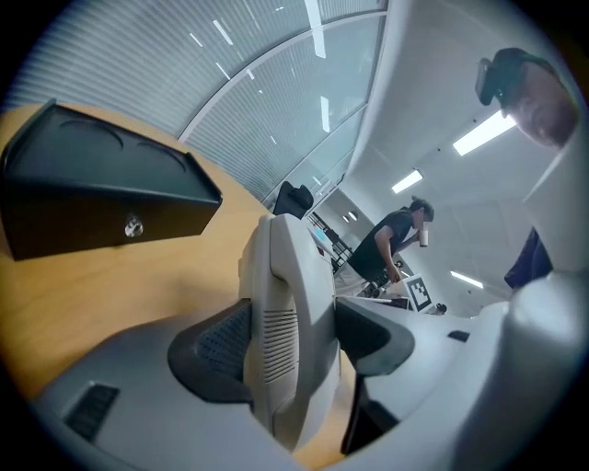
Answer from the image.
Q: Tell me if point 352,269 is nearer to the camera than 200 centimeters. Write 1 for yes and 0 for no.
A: 1
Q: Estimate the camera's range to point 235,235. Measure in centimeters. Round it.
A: Its depth is about 32 centimeters.
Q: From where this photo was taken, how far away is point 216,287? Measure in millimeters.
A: 185 millimeters, roughly.
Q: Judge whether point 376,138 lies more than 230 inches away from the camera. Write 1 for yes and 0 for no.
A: 0
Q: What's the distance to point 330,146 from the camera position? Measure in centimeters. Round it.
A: It's roughly 163 centimeters from the lens.
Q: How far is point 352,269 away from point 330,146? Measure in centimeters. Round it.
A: That's roughly 155 centimeters.
